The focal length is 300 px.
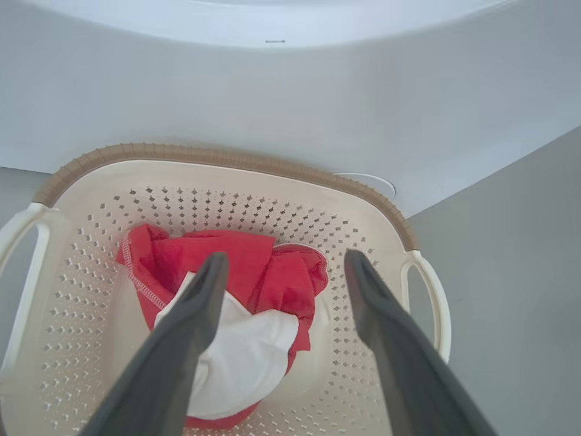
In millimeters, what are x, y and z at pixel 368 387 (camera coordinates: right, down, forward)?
(64, 140, 233)

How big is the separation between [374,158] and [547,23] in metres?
0.148

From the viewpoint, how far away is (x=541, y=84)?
19.4 centimetres

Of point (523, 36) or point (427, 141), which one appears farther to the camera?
point (427, 141)

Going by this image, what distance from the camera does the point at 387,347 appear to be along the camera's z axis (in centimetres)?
6.9

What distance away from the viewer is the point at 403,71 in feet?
0.622

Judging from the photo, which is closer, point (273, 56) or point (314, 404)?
point (273, 56)

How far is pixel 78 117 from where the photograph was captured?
0.235 meters

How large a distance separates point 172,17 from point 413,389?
0.206 meters

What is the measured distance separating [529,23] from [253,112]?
0.173 meters

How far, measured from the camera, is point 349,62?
18.5 centimetres

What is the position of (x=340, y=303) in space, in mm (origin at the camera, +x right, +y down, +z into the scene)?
(52, 90, 303)

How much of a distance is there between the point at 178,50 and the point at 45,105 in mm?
129

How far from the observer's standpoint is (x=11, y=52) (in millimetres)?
177

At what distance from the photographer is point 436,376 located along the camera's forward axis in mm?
57

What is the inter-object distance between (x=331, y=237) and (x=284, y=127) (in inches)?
4.64

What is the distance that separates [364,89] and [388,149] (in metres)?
0.077

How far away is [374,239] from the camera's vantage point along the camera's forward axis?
26.7cm

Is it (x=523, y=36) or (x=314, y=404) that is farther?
(x=314, y=404)

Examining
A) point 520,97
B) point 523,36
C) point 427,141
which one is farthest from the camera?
point 427,141

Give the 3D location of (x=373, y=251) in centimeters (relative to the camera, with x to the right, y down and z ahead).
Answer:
(7.6, 3.1, 27.1)

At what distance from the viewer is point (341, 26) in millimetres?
166

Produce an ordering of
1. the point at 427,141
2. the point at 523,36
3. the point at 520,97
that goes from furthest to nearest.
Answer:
the point at 427,141, the point at 520,97, the point at 523,36
